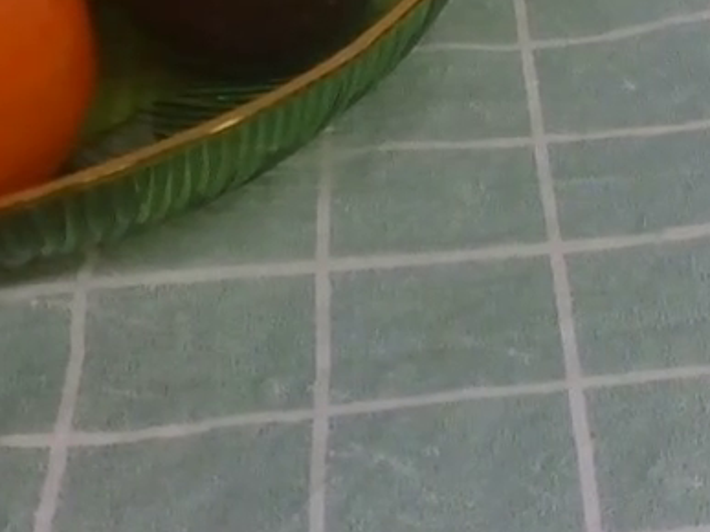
Q1. Checking: how far is pixel (22, 432) from pixel (439, 360) (millimeters)? No need to be exact.
A1. approximately 79 millimetres

Q2. how far away is pixel (485, 208) from the camera in this shot
In millimeters, please. No need to be exact.
A2. approximately 355 millimetres

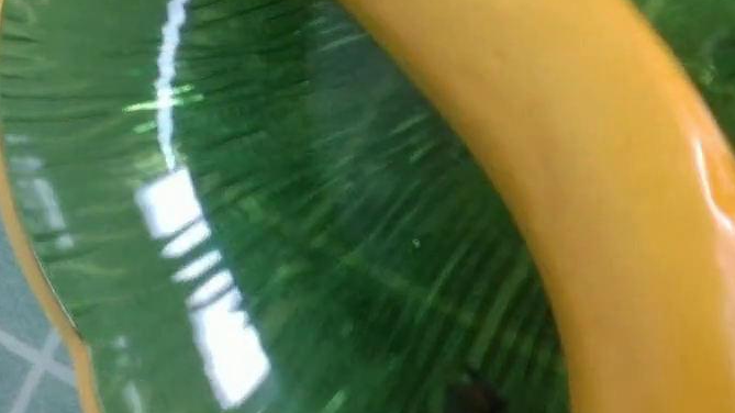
Q3. Checking: how far is pixel (86, 211) from pixel (569, 213) (millimeters)? No need to be exact.
A3. approximately 93 millimetres

Q4. how far away is pixel (86, 211) from the camera in this shot
In millimeters, please. No need to be exact.
A4. approximately 181 millimetres

